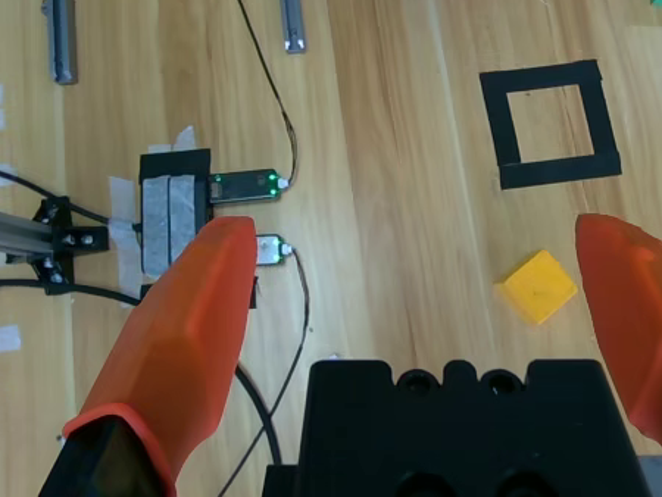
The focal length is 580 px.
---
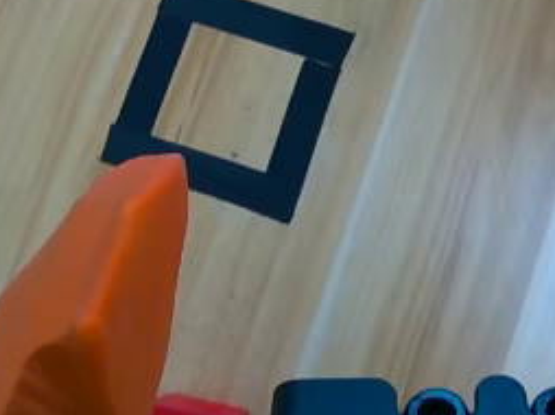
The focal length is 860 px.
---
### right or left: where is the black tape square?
Left

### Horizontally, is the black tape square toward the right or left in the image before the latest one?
Right

